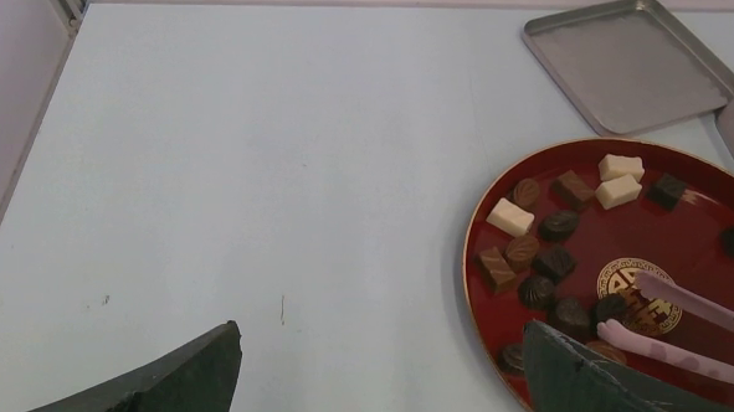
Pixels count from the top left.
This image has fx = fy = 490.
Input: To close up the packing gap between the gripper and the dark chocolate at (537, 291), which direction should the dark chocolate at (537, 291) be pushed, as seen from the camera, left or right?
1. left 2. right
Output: 1. left
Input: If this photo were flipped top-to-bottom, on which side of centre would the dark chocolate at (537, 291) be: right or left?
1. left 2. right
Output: 2. right
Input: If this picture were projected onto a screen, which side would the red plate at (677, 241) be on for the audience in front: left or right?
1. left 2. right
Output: 2. right
